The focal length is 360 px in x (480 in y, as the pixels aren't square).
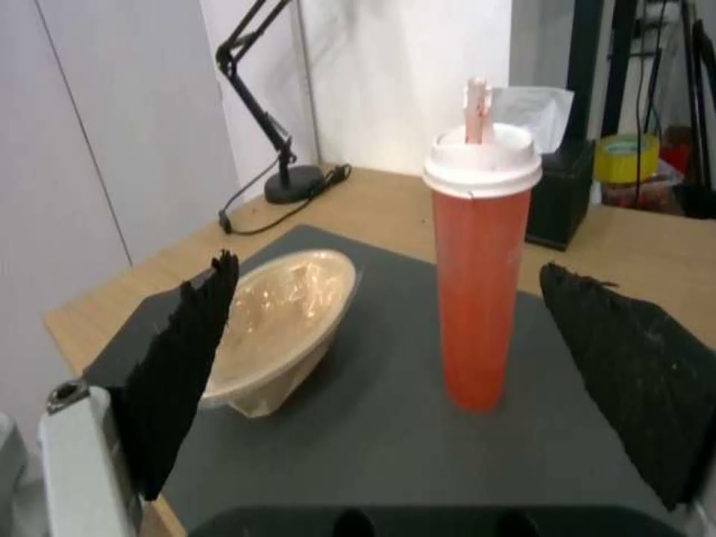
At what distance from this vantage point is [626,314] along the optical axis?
0.284 feet

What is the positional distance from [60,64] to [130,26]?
0.187m

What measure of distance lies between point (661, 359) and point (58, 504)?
11.3cm

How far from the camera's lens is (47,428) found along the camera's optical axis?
0.205 ft

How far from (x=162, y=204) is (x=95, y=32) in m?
0.363

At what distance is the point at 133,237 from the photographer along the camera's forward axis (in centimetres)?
104.9

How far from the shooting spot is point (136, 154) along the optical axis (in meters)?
1.022

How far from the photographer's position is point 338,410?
37.5 centimetres

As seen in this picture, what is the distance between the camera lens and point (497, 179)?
0.248 meters

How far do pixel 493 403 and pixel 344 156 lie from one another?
0.728 m

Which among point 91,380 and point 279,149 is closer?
point 91,380

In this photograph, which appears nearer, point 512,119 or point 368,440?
point 368,440

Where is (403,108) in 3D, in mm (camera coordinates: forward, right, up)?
(813, 101, 268)

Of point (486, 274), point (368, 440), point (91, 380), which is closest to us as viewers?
point (91, 380)

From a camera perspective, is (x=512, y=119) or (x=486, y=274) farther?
(x=512, y=119)

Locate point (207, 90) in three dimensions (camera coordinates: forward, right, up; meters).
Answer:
(1.154, -0.481, 0.425)

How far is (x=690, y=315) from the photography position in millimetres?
391

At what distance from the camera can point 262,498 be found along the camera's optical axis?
31.9 cm

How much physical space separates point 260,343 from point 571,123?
0.671 meters

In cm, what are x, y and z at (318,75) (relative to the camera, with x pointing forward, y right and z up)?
(94.6, -10.3, 37.7)

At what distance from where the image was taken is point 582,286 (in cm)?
10.3

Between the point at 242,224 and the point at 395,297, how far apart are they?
41.1 centimetres

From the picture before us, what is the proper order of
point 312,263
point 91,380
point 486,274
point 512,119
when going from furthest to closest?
1. point 512,119
2. point 312,263
3. point 486,274
4. point 91,380
